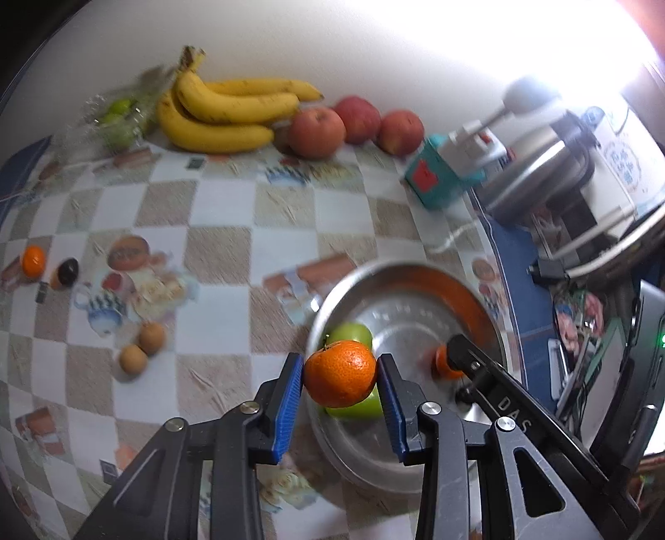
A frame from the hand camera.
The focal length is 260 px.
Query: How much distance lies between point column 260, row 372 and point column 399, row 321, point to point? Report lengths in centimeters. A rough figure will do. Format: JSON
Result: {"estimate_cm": 14}
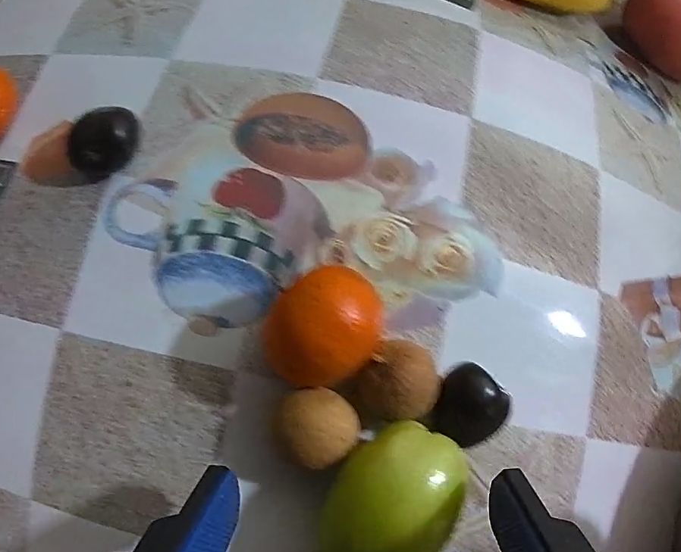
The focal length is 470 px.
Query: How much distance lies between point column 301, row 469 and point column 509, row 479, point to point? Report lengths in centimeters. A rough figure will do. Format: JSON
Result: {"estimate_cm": 7}
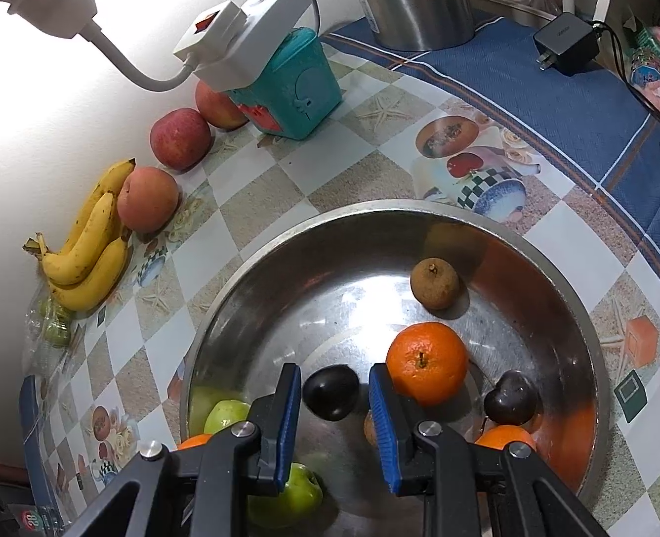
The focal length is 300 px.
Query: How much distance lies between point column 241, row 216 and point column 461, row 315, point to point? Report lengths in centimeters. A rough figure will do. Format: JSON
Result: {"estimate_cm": 18}
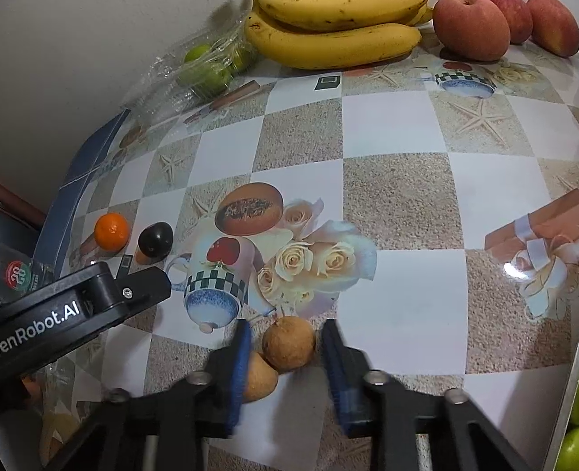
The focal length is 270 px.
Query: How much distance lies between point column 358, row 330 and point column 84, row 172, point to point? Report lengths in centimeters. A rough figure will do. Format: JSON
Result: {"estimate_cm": 52}
